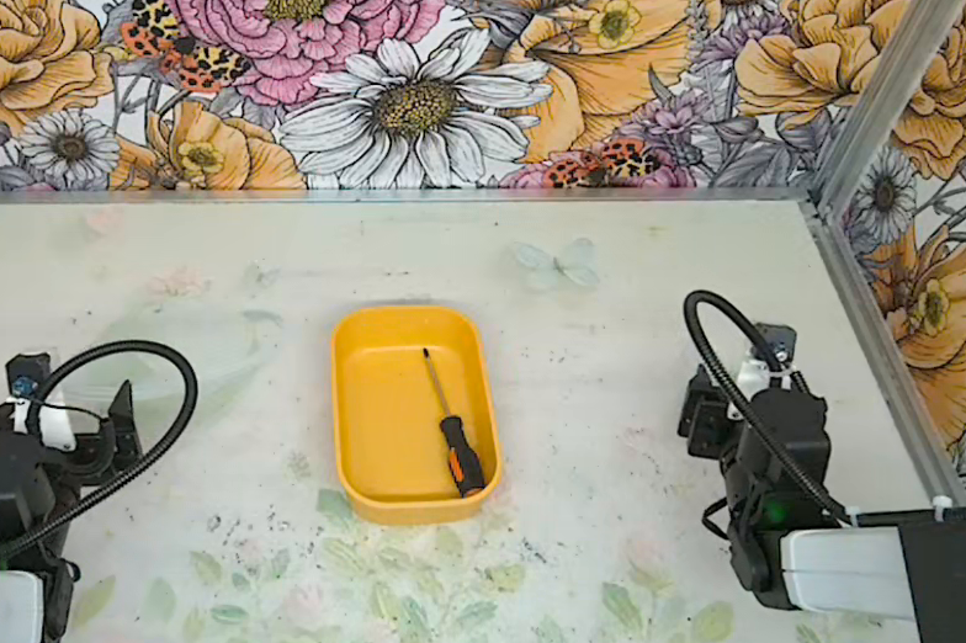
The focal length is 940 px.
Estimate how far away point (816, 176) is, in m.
1.269
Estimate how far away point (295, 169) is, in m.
1.256
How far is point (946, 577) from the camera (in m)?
0.492
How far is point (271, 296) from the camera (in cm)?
114.5
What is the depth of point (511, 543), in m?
0.936
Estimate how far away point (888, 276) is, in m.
1.168
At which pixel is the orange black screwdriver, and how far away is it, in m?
(468, 479), 0.945 m
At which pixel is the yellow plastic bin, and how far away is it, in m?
(391, 455), 0.984 m
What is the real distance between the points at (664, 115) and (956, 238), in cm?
35.1
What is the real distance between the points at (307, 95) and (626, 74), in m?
0.388
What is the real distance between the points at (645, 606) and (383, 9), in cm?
68.9
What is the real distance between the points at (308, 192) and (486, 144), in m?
0.250
